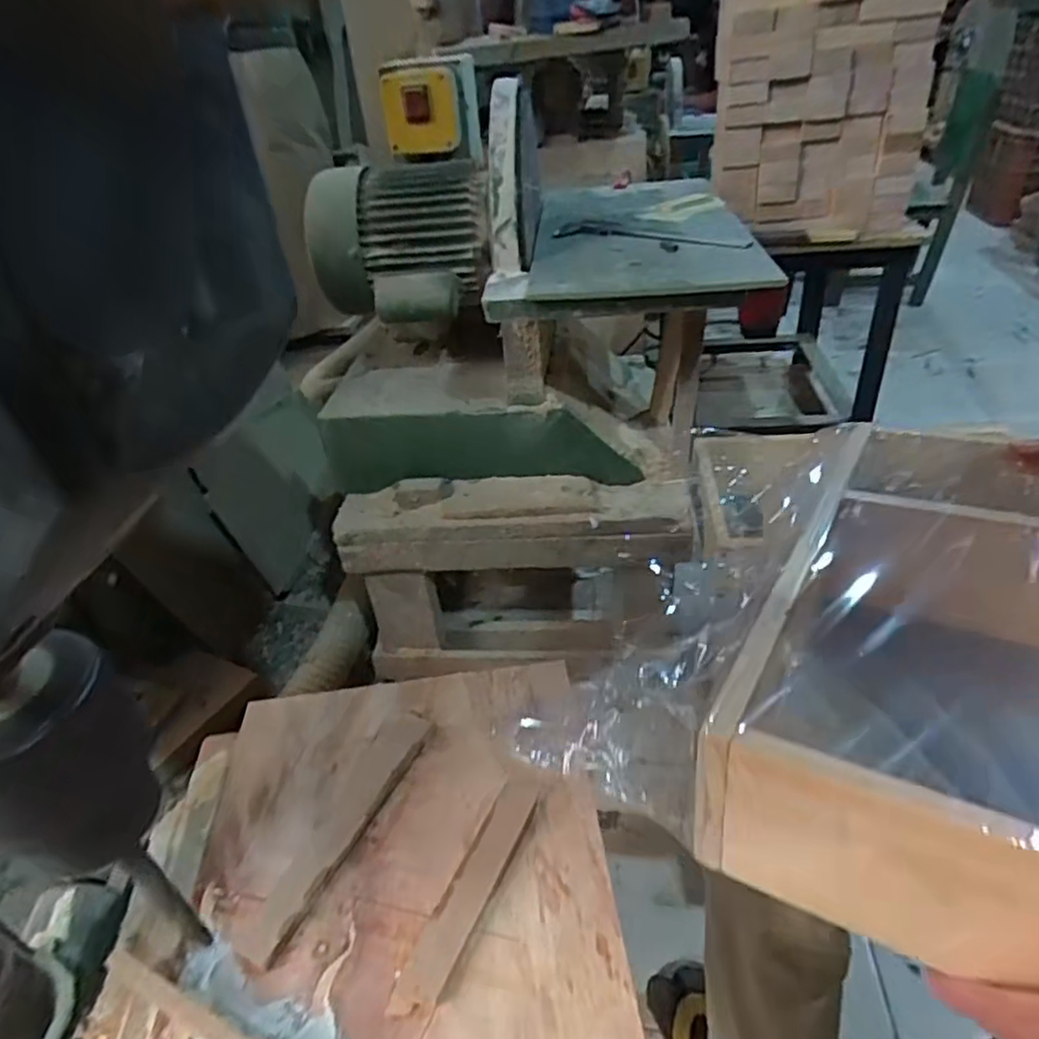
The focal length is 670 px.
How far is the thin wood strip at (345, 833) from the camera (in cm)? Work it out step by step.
Edge pixels: (426, 719), (258, 966)
True size ≈ 18.9 cm
Size in the image = sqrt((426 - 258)^2 + (966 - 719)^2) = 299 px
Distance from the camera = focal length * true size / size in the image = 670 * 18.9 / 299 = 42.4 cm
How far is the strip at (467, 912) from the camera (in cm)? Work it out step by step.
Edge pixels: (526, 780), (403, 1017)
True size ≈ 15.3 cm
Size in the image = sqrt((526 - 403)^2 + (1017 - 780)^2) = 267 px
Distance from the camera = focal length * true size / size in the image = 670 * 15.3 / 267 = 38.4 cm
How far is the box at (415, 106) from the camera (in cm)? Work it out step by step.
Edge pixels: (420, 65), (420, 157)
True size ≈ 11.6 cm
Size in the image = 157 - 65 = 92 px
Distance from the camera = focal length * true size / size in the image = 670 * 11.6 / 92 = 84.5 cm
